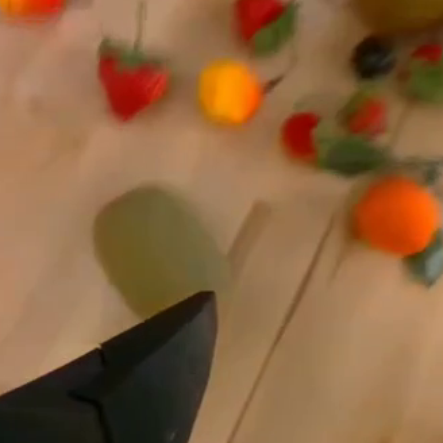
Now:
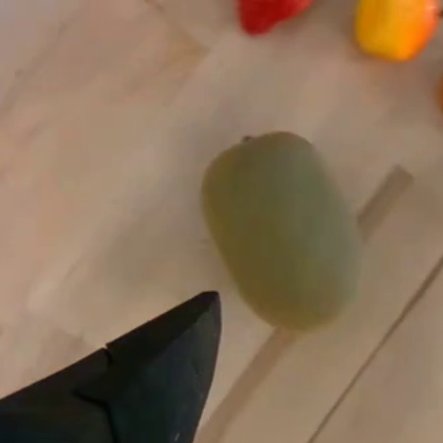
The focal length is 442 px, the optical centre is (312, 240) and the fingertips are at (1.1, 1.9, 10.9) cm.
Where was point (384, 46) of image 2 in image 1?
[224, 114]
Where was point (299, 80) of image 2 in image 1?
[167, 149]
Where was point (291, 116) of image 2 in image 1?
[165, 177]
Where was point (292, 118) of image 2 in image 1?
[166, 178]
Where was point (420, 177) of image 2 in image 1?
[278, 205]
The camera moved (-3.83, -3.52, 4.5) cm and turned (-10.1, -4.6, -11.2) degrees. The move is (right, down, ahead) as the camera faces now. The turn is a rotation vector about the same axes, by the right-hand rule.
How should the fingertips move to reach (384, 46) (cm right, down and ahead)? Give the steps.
Match in image 1: (224, 114)
Lens distortion: small
Without the rotation = (224, 114) rotated by (10.1, 4.6, 11.2) degrees = (291, 14)
Shift in x = 291 - 384 = -93 px
Pixels from centre = 291 - 312 = -21 px
Depth = (focal length × move right - pixels from centre × move ahead) / shift = (442 × (-3.83) - (-21) × 4.5) / (-93) = (-1692.86 - (-94.5)) / (-93) = -1598.36 / (-93) = 17.2 cm
Right of the camera = (x - centre x) × depth / focal length = (384 - 312) × 17.2 / 442 = 2.8 cm
Down from the camera = (y - centre y) × depth / focal length = (46 - 240) × 17.2 / 442 = -7.5 cm
From the fingertips = (right, down, depth) - fingertips = (2.8, -7.5, 17.2) - (1.1, 1.9, 10.9) = (1.7, -9.4, 6.3) cm
Between the fingers? no
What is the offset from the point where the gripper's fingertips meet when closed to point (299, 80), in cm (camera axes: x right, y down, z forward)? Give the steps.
Match in image 1: (167, 149)
Lens distortion: small
Without the rotation = (167, 149) rotated by (10.1, 4.6, 11.2) degrees = (227, 43)
Shift in x = 227 - 299 = -72 px
Pixels from centre = 227 - 312 = -85 px
Depth = (focal length × move right - pixels from centre × move ahead) / shift = (442 × (-3.83) - (-85) × 4.5) / (-72) = (-1692.86 - (-382.5)) / (-72) = -1310.36 / (-72) = 18.2 cm
Right of the camera = (x - centre x) × depth / focal length = (299 - 312) × 18.2 / 442 = -0.5 cm
Down from the camera = (y - centre y) × depth / focal length = (80 - 240) × 18.2 / 442 = -6.6 cm
From the fingertips = (right, down, depth) - fingertips = (-0.5, -6.6, 18.2) - (1.1, 1.9, 10.9) = (-1.6, -8.5, 7.3) cm
Between the fingers? no
